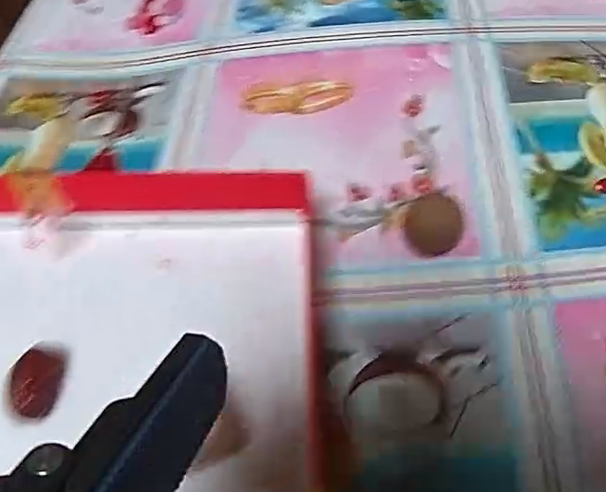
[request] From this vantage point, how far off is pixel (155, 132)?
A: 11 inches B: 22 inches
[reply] A
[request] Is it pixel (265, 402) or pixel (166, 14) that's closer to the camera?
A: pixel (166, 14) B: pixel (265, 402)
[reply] B
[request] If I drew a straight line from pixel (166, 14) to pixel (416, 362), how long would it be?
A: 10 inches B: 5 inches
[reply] A
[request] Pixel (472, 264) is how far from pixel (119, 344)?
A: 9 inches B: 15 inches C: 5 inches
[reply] C
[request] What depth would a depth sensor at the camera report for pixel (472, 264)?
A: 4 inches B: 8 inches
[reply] B
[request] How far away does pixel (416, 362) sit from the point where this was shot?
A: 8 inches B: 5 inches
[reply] A
